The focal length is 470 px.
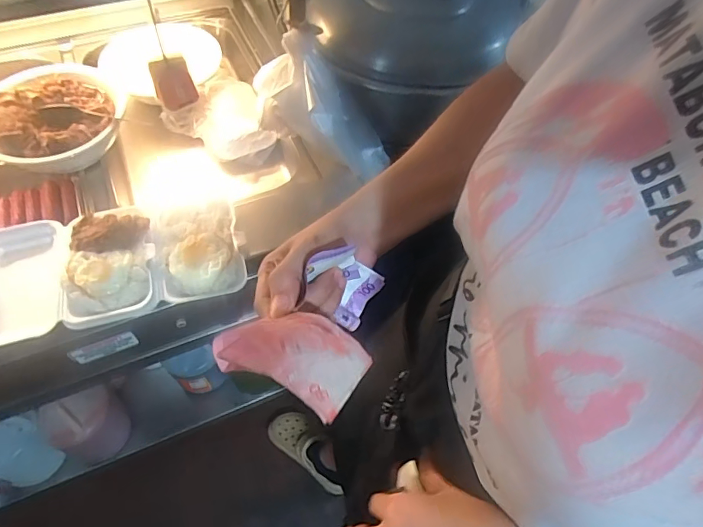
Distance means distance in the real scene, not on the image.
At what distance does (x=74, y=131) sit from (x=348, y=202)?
1.716 feet

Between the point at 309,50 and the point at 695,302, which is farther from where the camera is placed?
the point at 309,50

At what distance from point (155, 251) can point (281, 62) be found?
35.2 cm

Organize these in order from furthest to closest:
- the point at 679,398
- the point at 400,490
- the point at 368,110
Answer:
1. the point at 368,110
2. the point at 400,490
3. the point at 679,398

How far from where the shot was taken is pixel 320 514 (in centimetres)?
120.3

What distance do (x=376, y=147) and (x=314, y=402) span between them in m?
0.65

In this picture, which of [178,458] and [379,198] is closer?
[379,198]

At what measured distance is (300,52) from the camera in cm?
67.6

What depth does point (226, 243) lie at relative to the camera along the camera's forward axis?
2.074 ft

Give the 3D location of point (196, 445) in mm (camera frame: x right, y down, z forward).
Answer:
(-407, 475, 1207)

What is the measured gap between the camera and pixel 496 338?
23.4 cm

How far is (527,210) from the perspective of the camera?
0.23 m

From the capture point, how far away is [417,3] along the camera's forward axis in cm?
76.5

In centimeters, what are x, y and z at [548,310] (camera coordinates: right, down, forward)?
(8.7, 2.1, 20.8)

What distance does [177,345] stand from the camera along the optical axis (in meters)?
0.80

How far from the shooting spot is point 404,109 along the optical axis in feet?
2.57

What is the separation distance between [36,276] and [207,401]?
643mm

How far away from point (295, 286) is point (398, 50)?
1.881 ft

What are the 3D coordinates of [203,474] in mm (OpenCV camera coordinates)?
(-386, 550, 1203)

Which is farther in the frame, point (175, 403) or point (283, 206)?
point (175, 403)

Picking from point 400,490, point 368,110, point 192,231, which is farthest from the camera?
point 368,110

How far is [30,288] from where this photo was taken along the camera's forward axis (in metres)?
0.60
